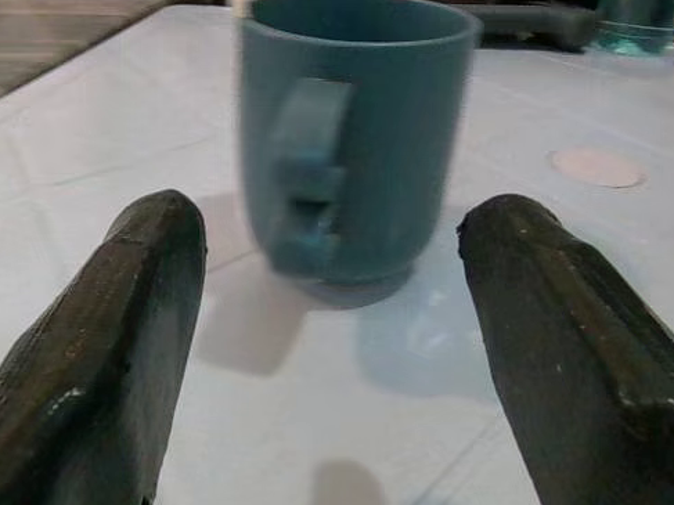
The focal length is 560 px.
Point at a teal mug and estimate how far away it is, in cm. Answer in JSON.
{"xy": [349, 101], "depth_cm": 17.3}
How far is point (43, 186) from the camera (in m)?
0.286
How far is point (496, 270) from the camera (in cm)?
8.9
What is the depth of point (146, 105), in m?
0.387
